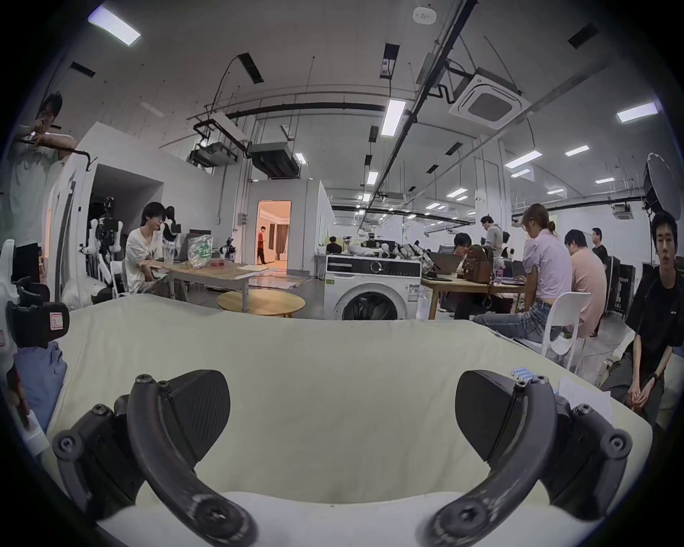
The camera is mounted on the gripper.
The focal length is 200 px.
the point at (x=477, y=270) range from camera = 117 centimeters
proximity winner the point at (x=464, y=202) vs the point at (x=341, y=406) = the point at (x=341, y=406)
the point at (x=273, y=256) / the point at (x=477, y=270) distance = 608 centimeters
